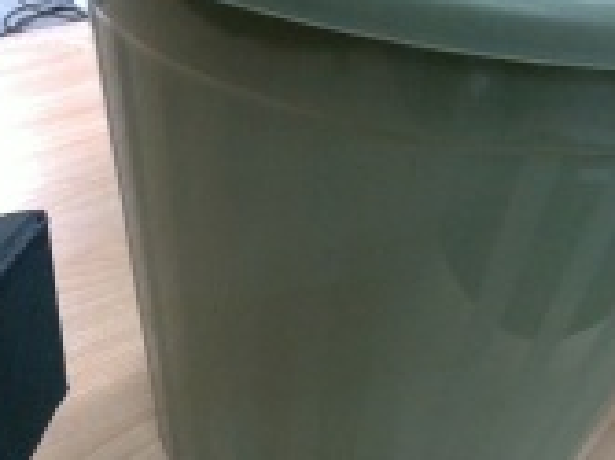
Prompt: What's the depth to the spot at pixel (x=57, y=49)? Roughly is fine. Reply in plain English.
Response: The spot at pixel (x=57, y=49) is at a depth of 58cm.

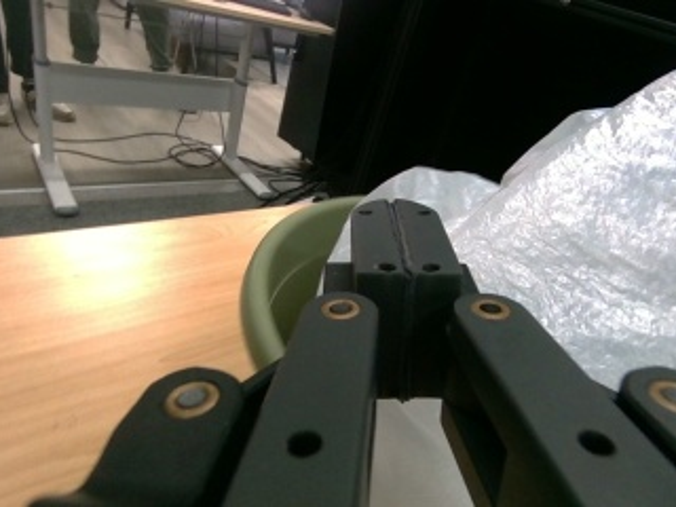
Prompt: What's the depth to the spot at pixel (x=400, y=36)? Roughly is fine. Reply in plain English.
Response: The spot at pixel (x=400, y=36) is at a depth of 154cm.

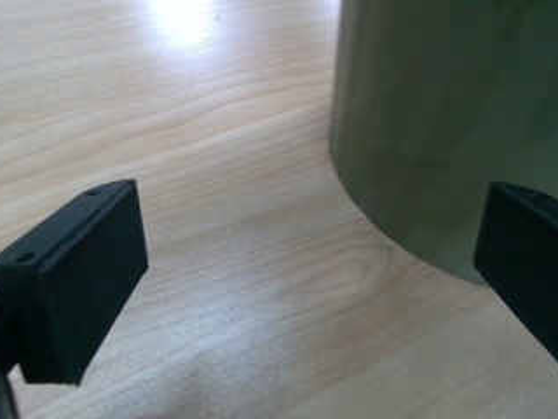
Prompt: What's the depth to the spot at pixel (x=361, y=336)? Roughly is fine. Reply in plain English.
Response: The spot at pixel (x=361, y=336) is at a depth of 14cm.

